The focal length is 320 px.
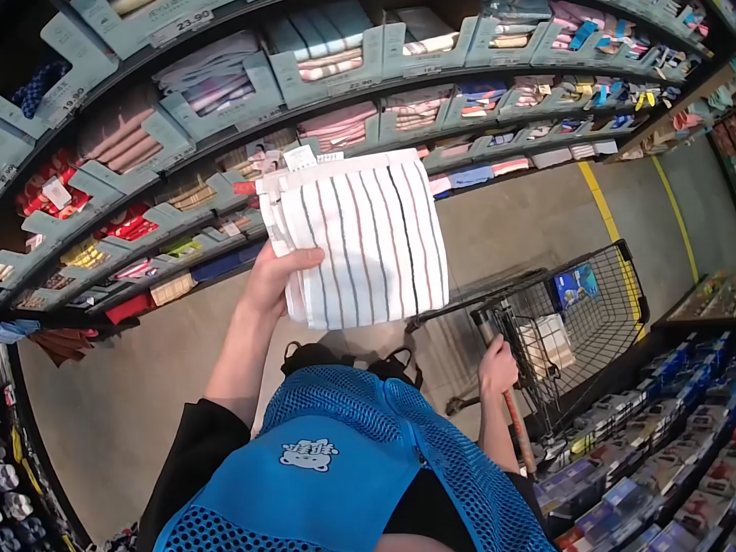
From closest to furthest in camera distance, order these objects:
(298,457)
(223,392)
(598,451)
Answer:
(298,457) → (223,392) → (598,451)

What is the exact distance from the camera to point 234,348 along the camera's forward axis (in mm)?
346

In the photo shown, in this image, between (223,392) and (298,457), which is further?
(223,392)

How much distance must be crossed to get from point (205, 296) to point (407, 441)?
1.575 metres

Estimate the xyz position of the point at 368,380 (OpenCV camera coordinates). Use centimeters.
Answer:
(0.2, 18.9, 55.5)

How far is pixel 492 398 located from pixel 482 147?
0.935 metres

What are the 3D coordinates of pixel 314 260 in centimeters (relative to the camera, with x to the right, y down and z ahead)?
(-5.5, -1.6, 32.1)

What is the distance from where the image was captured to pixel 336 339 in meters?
1.433

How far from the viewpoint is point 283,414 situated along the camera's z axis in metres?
0.446

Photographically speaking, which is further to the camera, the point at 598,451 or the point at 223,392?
the point at 598,451

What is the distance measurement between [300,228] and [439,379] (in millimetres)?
1322

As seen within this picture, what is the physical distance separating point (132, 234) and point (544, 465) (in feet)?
4.180

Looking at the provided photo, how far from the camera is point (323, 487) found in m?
0.207

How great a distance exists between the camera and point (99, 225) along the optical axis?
0.590 metres

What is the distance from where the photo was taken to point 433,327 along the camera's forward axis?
1.506 m

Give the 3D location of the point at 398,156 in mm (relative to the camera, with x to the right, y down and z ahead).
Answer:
(33, -126, 318)

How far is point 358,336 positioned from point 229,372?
116.2cm

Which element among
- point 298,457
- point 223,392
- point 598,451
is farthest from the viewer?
point 598,451

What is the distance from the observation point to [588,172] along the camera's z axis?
5.390 feet

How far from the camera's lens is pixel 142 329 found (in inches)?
59.43

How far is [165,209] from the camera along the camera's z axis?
0.699 meters

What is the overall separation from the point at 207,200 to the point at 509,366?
840 mm
